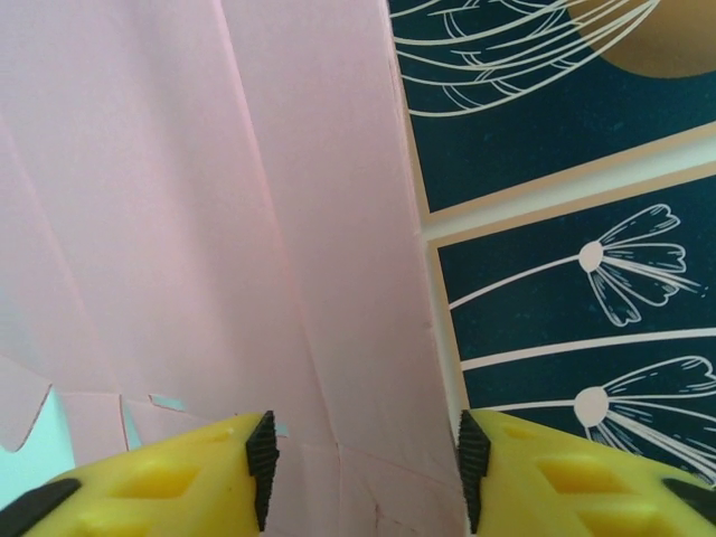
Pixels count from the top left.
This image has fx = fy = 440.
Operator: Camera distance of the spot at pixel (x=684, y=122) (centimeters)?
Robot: 37.5 cm
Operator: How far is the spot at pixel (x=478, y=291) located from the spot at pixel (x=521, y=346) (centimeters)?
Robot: 7.6 cm
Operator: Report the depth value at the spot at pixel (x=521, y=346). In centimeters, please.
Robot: 47.7 cm
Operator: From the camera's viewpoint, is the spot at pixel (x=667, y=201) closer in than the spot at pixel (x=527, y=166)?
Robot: yes
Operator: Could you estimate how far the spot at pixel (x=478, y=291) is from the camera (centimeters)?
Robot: 50.6 cm
